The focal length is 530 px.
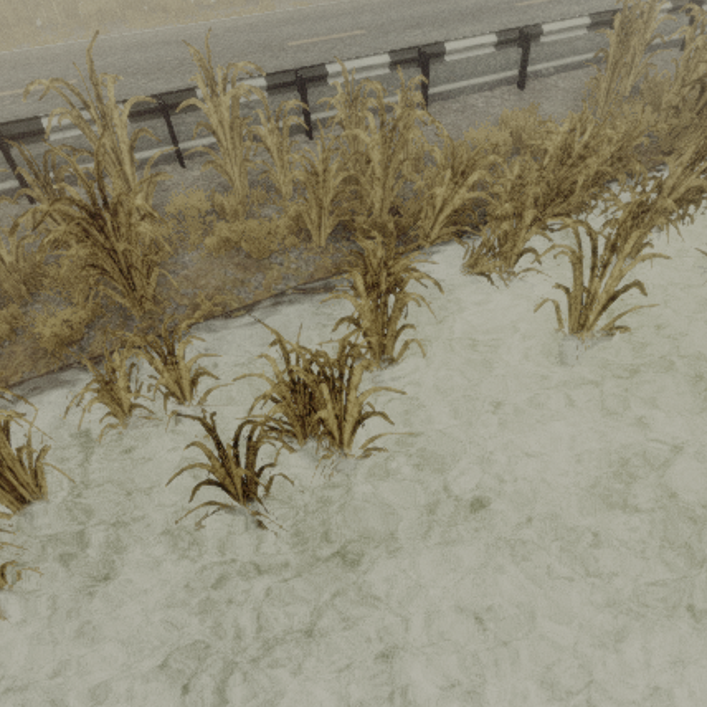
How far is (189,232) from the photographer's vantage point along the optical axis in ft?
21.5

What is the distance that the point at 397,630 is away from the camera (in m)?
3.78

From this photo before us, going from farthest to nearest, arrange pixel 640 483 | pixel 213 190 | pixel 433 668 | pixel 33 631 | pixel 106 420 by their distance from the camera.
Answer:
pixel 213 190, pixel 106 420, pixel 640 483, pixel 33 631, pixel 433 668

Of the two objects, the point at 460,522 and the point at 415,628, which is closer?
the point at 415,628

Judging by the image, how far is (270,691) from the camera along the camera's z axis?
3565mm

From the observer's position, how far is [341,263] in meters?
6.12

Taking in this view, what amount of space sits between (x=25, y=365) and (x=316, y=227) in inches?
126

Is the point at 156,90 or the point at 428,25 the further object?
the point at 428,25

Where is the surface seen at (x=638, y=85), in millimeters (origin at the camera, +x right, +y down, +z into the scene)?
(5133, -4805, 9147)

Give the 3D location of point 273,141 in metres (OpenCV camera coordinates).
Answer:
(-0.89, -2.42, 6.13)

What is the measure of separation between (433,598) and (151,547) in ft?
7.47

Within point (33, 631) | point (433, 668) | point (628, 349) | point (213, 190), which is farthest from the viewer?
point (213, 190)

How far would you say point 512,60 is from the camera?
991 centimetres

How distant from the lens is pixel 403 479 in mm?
4666

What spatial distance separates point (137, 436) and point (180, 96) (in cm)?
488

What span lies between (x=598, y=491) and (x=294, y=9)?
1432cm

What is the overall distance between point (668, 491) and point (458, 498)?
1.83 meters

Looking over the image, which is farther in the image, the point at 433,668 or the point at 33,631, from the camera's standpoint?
the point at 33,631

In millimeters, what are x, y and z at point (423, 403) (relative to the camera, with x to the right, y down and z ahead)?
(728, 513, 5295)

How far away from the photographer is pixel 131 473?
192 inches

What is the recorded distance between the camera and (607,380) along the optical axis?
17.6 ft

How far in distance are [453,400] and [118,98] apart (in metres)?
8.03

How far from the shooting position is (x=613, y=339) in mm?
5778
